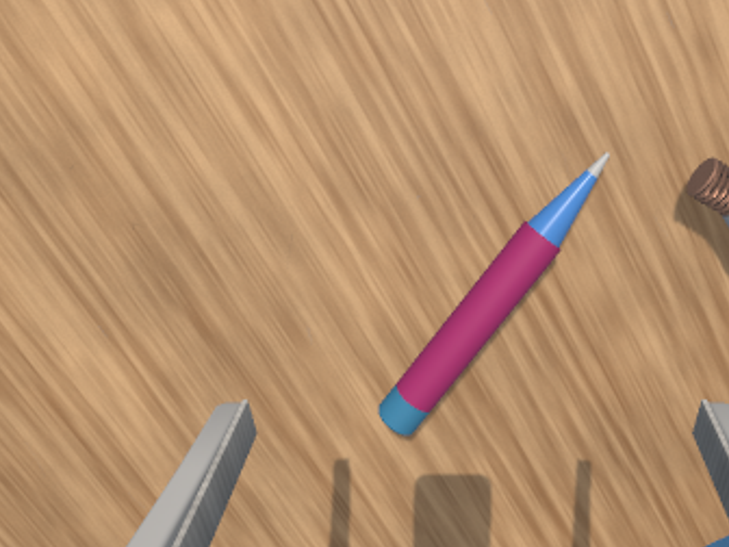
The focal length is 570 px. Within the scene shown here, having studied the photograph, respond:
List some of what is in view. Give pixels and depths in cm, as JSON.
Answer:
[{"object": "marker", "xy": [484, 307], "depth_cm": 21.9}]

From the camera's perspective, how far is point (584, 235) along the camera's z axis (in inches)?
8.80

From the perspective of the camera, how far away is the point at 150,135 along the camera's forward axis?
240 millimetres

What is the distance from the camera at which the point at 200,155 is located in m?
0.24

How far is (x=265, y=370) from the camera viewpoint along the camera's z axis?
0.26 metres
